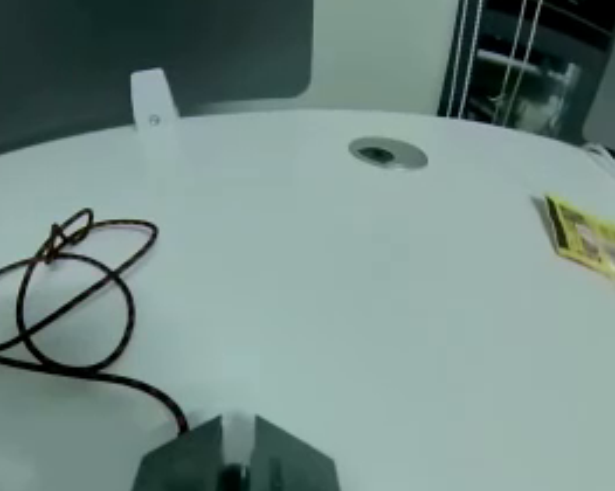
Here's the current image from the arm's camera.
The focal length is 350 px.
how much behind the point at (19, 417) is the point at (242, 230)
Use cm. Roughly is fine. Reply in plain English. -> The depth of the point at (242, 230) exceeds that of the point at (19, 417) by 11 centimeters.
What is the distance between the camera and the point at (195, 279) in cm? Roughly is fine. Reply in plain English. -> From the lens, the point at (195, 279) is about 17 centimeters away.
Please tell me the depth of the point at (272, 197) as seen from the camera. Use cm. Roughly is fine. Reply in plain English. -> In camera coordinates, the point at (272, 197) has a depth of 24 centimeters.
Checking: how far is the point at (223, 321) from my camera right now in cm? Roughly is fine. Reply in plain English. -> Relative to the camera, the point at (223, 321) sits at a depth of 15 centimeters.
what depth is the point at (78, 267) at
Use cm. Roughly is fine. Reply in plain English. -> The estimated depth of the point at (78, 267) from the camera is 18 centimeters.
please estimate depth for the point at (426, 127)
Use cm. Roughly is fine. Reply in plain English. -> In this image, the depth of the point at (426, 127) is roughly 39 centimeters.
